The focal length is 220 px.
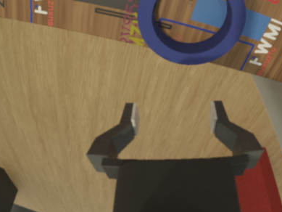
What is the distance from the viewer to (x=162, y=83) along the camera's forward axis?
1.25 meters

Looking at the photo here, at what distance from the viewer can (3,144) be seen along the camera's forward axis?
203.9 cm

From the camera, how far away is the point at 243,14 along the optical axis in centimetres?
17.7

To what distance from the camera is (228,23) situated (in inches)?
7.75

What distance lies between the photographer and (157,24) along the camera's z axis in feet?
0.73

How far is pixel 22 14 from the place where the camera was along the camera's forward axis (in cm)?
22.9

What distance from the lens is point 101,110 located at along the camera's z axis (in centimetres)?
146.1

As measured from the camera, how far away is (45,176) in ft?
7.80

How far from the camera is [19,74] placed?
1336 millimetres
